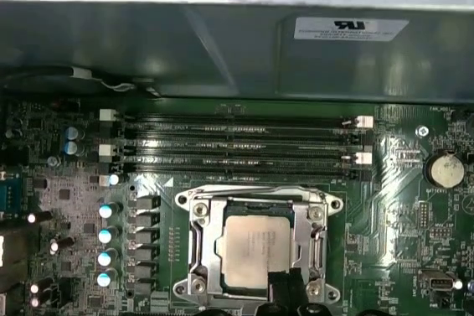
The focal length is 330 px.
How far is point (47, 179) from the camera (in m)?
0.206
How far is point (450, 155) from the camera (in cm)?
19.6
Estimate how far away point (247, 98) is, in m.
0.205
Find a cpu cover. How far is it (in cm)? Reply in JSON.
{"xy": [258, 199], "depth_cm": 20.2}
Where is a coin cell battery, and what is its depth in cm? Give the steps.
Position in the image: (444, 170)
Edges: (429, 157), (459, 183)
Apparent size = sqrt((459 - 429)**2 + (183 - 157)**2) = 40 px
Physical size ~ 2.3 cm
Distance from the camera = focal length * physical size / apparent size = 330 * 2.3 / 40 = 19.0 cm
